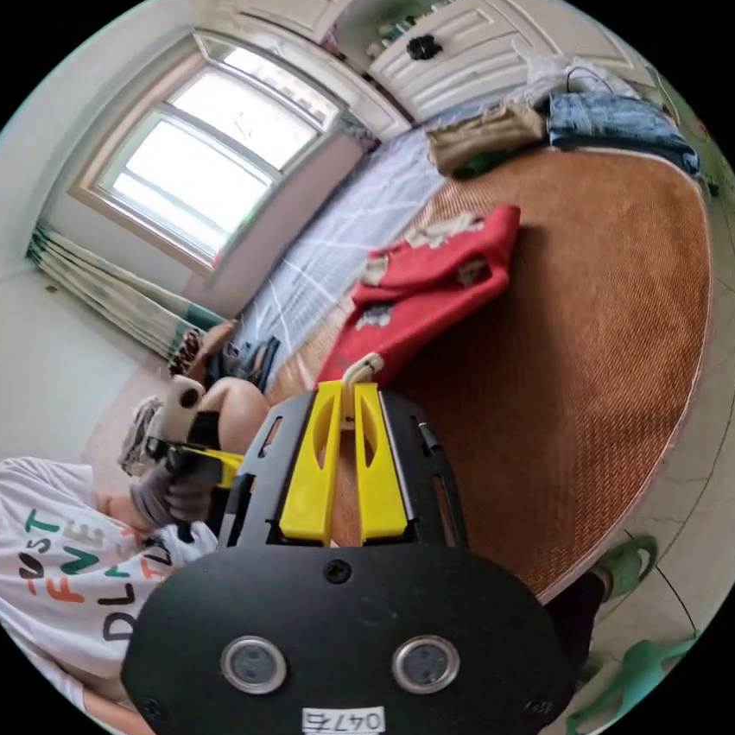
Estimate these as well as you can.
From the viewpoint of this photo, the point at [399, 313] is 366 millimetres away.
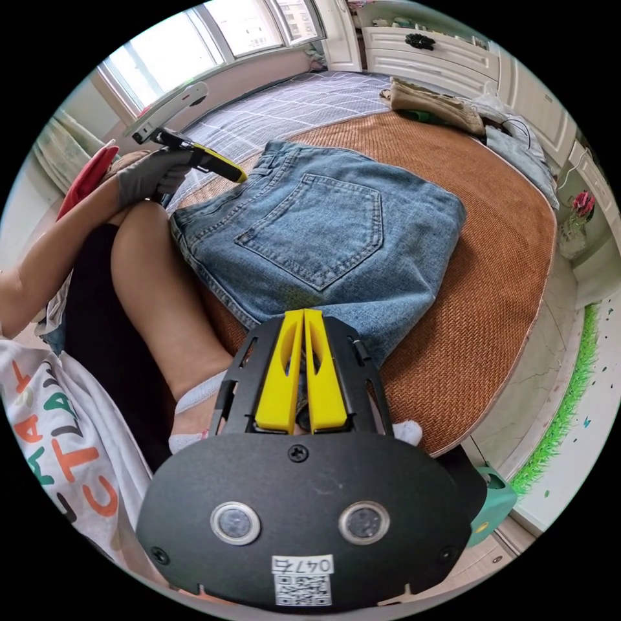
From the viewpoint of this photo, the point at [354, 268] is 168 millimetres away.
